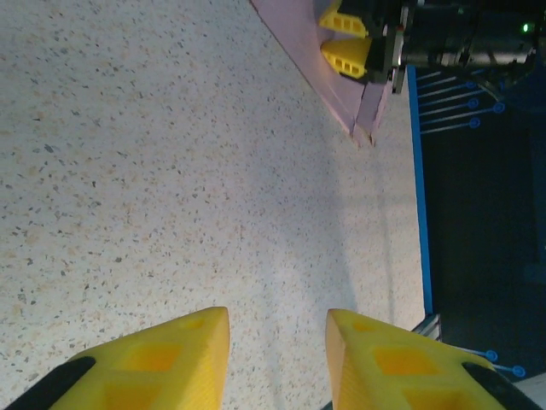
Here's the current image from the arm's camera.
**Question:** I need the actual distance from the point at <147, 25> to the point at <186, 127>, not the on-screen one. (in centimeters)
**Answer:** Straight line: 7.3 cm.

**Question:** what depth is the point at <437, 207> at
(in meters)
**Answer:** 0.659 m or so.

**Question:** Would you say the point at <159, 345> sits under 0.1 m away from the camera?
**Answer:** yes

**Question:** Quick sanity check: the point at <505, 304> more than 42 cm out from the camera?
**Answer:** yes

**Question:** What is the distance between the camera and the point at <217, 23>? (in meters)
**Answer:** About 0.276 m.

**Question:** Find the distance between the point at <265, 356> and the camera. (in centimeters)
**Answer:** I'd say 29.5 cm.

